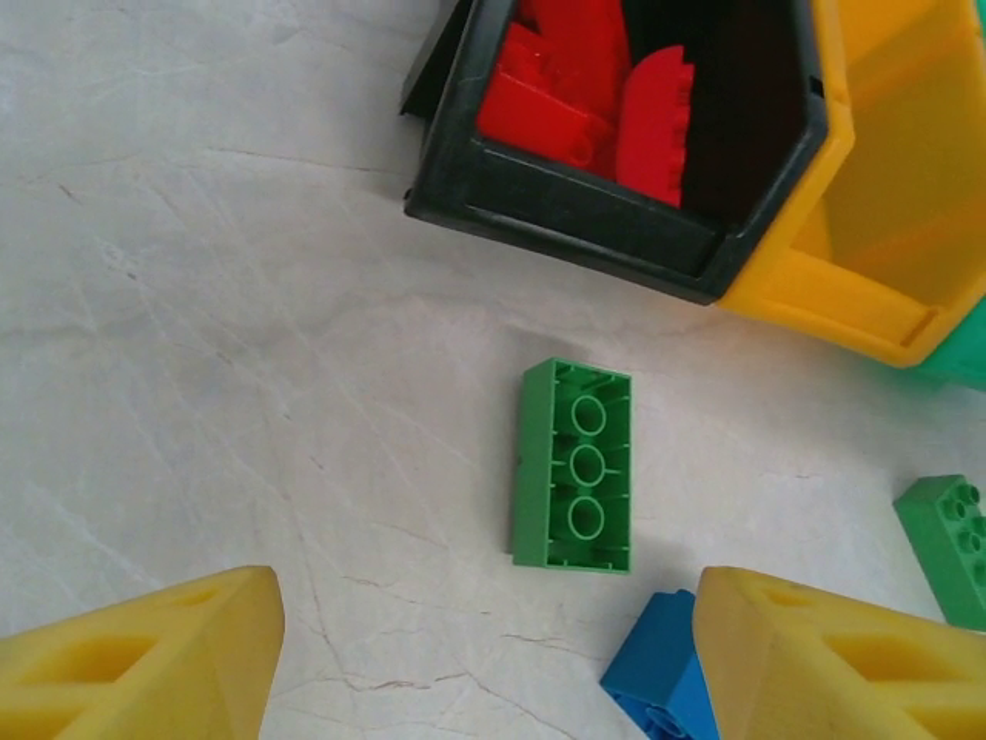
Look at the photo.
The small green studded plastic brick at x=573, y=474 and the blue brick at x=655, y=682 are three inches apart.
